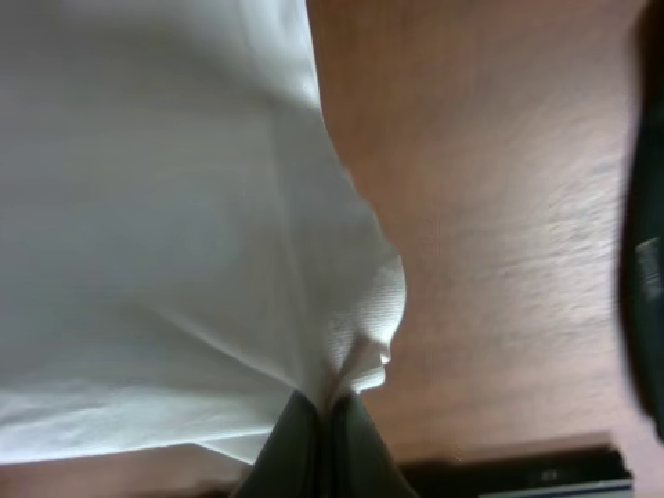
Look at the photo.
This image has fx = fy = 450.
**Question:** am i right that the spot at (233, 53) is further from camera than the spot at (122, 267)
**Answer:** no

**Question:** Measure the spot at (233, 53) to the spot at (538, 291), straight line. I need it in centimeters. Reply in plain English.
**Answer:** 19.5 cm

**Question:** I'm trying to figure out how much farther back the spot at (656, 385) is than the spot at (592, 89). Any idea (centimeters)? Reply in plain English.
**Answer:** Close to 6.3 cm.

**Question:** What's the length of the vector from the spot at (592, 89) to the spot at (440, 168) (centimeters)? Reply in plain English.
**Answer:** They're about 7.0 cm apart.

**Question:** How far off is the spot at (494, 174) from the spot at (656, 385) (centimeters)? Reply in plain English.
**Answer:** The distance is about 15.9 cm.

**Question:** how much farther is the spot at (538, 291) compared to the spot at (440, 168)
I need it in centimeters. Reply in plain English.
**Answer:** About 3.3 cm further away.

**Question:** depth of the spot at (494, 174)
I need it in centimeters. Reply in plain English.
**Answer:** Maybe 21.3 cm.

